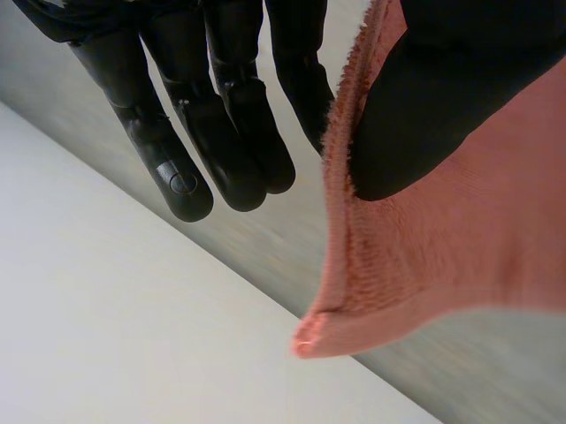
Give me the direct distance from the surface at (103, 295) to the surface at (35, 339).
=> around 11 centimetres
What's the camera depth reading for the surface at (156, 226)?
=> around 72 centimetres
please estimate depth for the surface at (103, 295)
=> around 56 centimetres
